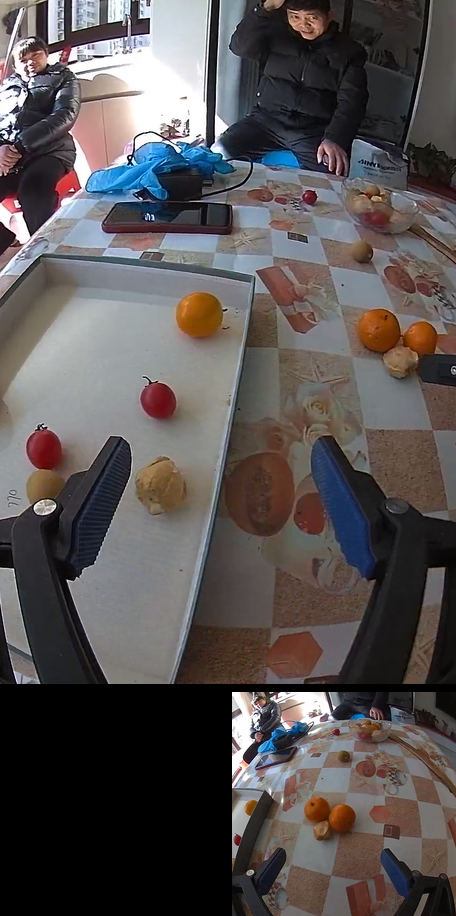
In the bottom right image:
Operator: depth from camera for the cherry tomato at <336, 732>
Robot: Approx. 0.287 m
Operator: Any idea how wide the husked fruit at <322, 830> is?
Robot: Approx. 0.024 m
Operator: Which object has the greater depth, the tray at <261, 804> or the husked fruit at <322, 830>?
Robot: The tray
